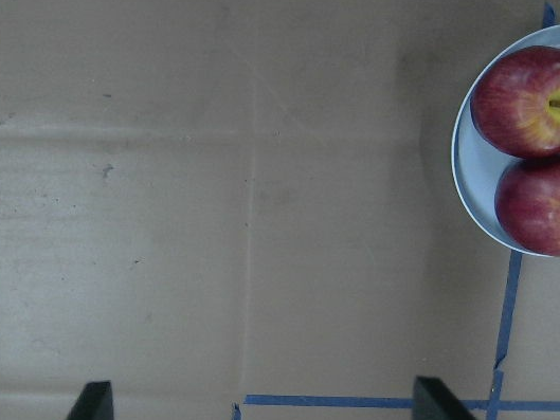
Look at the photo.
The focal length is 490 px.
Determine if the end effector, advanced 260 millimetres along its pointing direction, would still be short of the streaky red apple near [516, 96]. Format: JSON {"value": false}
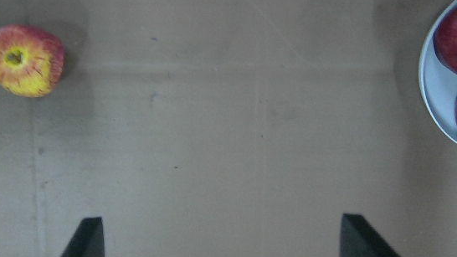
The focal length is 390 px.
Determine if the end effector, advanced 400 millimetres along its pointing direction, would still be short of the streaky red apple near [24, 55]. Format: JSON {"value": false}
